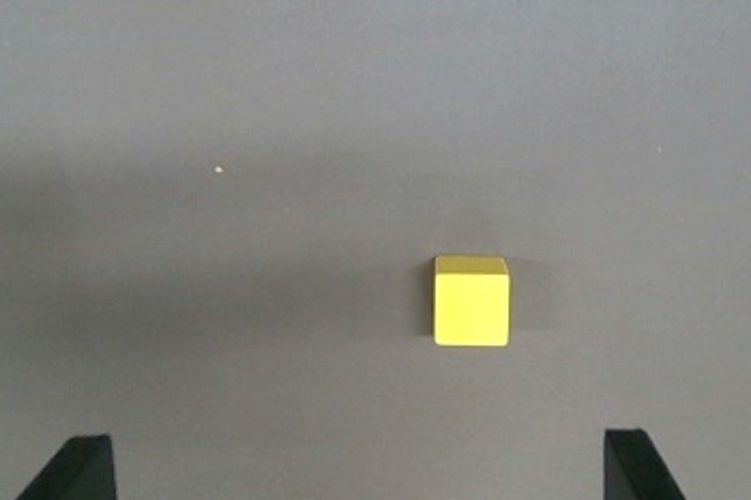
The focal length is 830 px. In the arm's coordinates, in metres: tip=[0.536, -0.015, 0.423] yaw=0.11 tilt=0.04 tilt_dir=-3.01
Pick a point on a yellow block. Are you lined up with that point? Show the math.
Yellow block: pixel (468, 282)
Going straight down, the gripper lands at: (416, 157)
Offset right in the picture ≈ 0.035 m
Offset up in the picture ≈ -0.077 m
Picture right, in the arm's axes = (cos(yaw), sin(yaw)) = (cos(0.11), sin(0.11)) = (0.994, 0.110)
Picture up, in the arm's axes = (-sin(yaw), cos(yaw)) = (-0.110, 0.994)
Move = offset right × picture right + offset up × picture up = 0.035 × (0.994, 0.110) + (-0.077) × (-0.110, 0.994) = (0.043, -0.073) m
Goal = tip + move = (0.536, -0.015) + (0.043, -0.073) = (0.579, -0.088) m
Distance to move = √(0.043² + (-0.073)²) = 0.085 m
Lined up (within 0.02 m)? 0.085 ≥ 0.02, so no
